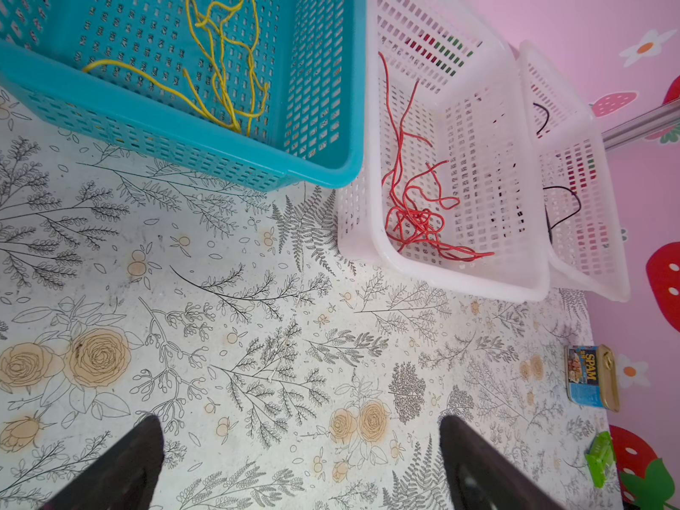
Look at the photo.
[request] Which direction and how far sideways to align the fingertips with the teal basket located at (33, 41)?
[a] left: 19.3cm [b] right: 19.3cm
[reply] [a] left: 19.3cm
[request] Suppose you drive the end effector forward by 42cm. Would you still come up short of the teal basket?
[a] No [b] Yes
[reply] [a] No
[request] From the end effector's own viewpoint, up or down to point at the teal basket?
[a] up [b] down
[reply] [a] up
